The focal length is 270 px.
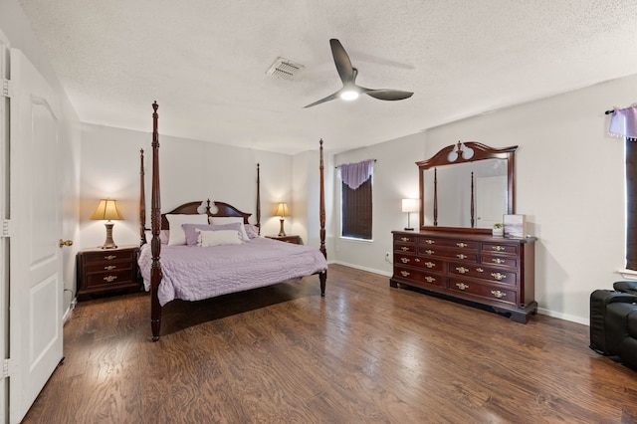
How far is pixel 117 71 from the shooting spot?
251 cm

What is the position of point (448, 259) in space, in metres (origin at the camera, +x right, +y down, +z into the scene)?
(1.73, 0.63, 3.54)

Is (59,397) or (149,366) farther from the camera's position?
(149,366)

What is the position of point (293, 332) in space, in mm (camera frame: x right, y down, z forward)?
(-252, 1201, 2645)

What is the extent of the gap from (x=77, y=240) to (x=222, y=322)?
257cm

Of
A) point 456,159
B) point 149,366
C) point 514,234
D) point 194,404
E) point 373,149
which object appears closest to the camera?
point 194,404

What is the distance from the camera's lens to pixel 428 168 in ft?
14.1

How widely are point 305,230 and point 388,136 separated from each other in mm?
2526

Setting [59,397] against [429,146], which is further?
[429,146]

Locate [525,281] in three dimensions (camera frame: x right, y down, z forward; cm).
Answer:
(230, 77, 296)

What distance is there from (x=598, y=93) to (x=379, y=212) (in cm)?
321

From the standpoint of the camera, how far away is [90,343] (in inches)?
94.7

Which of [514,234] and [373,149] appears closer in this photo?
[514,234]

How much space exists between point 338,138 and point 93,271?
13.8 feet

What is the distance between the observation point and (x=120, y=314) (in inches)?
122

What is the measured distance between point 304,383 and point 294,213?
4414 millimetres

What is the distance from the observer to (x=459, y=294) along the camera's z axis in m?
3.40

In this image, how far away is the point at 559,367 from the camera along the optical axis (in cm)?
205

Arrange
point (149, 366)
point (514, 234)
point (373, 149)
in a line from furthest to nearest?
point (373, 149), point (514, 234), point (149, 366)

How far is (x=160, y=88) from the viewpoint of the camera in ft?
9.33

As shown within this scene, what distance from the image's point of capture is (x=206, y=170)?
5031mm

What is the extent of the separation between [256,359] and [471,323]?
224 centimetres

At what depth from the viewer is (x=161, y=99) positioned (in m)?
3.12
